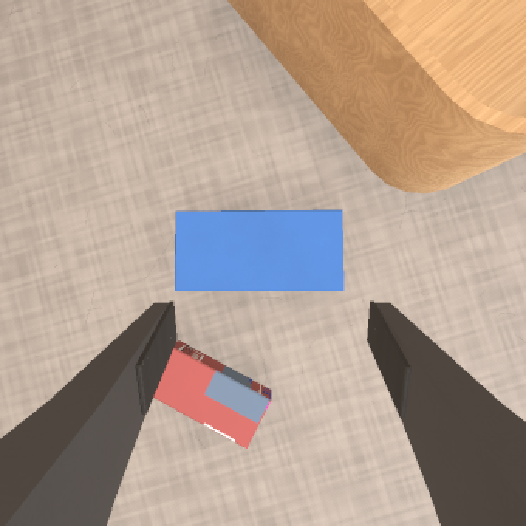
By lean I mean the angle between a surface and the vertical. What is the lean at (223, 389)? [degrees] 90 deg.
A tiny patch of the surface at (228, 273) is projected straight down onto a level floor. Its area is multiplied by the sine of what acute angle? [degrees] 90 deg.
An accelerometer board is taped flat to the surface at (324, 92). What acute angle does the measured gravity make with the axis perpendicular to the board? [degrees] 90 deg.
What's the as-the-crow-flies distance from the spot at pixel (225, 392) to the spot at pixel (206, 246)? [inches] 3 inches.
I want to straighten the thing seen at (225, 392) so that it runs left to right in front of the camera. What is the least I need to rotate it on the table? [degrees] 27 deg.
